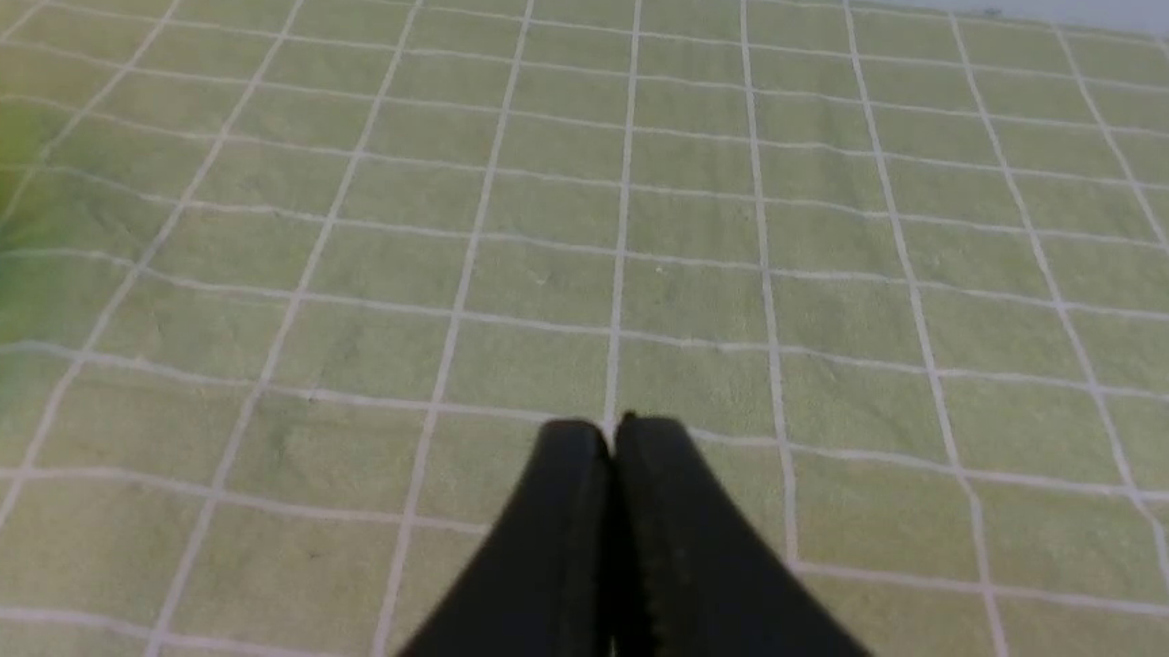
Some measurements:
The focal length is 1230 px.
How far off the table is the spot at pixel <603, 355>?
Roughly 0.0 centimetres.
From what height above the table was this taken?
Roughly 22.7 centimetres.
